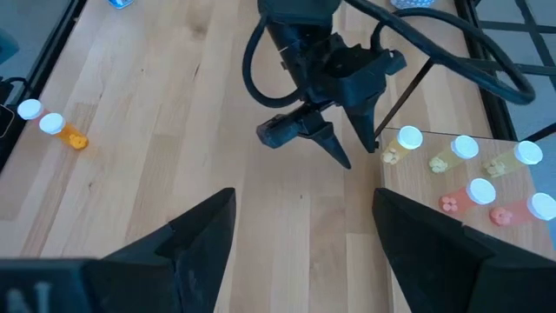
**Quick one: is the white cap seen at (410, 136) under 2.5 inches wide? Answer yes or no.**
yes

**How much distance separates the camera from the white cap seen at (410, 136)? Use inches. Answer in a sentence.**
It's 12.4 inches away.

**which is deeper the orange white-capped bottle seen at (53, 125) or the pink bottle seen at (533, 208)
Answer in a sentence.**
The orange white-capped bottle lies farther out.

